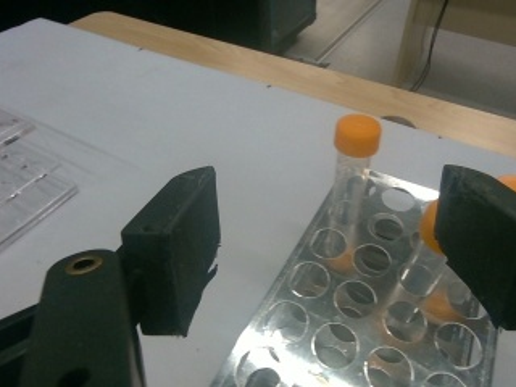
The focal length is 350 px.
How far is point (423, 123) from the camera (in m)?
0.405
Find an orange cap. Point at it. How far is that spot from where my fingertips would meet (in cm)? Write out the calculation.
Where the fingertips would meet: at (330, 220), depth ≈ 11.2 cm
Orange cap: at (358, 129), depth ≈ 15.4 cm
Ahead = object depth - fingertip depth = 15.4 - 11.2 = 4.2 cm
Right of the fingertips ≈ 1.6 cm
Down from the fingertips ≈ -3.7 cm
Distance = √(ahead² + right² + down²) = √(4.2² + 1.6² + (-3.7)²) = 5.8 cm
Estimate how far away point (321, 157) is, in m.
0.333
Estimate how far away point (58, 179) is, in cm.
30.2
